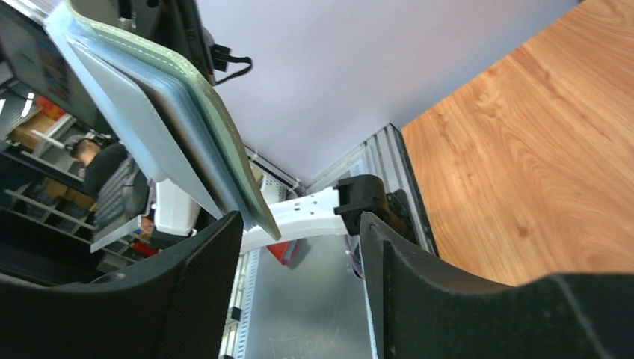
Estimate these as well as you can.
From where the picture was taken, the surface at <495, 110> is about 0.546 metres away.
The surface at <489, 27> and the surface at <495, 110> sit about 0.179 metres from each other.
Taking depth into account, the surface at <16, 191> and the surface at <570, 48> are 4.918 metres apart.
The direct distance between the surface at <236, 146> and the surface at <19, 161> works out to 4.862 metres.
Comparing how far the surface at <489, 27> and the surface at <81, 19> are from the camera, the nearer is the surface at <81, 19>.
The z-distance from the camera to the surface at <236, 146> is 0.134 metres.
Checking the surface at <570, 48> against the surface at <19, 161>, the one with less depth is the surface at <570, 48>.
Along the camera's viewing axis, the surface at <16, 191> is 3.616 metres out.
